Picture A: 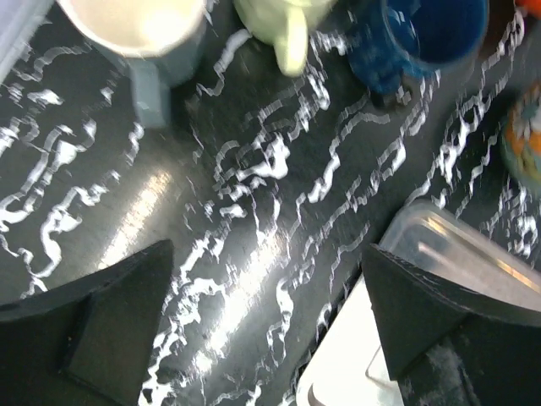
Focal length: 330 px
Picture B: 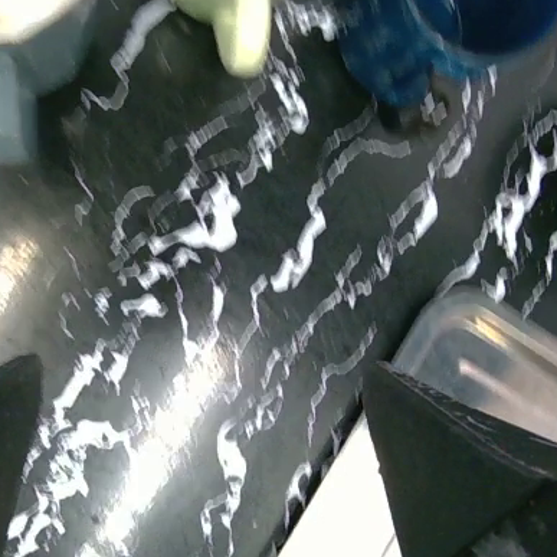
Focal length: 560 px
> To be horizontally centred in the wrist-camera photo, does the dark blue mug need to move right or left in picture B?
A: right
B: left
B
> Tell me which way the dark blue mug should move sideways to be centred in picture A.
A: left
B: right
A
